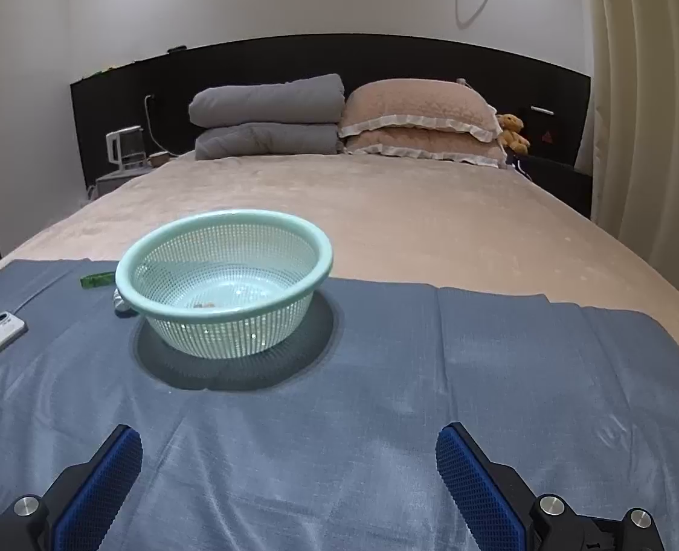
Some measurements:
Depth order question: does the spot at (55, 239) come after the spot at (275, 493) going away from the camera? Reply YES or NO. YES
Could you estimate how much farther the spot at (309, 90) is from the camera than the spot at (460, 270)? 0.86 m
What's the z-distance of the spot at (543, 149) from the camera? 1.63 m
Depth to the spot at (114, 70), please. 1.63 m
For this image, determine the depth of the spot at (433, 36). 1.54 m
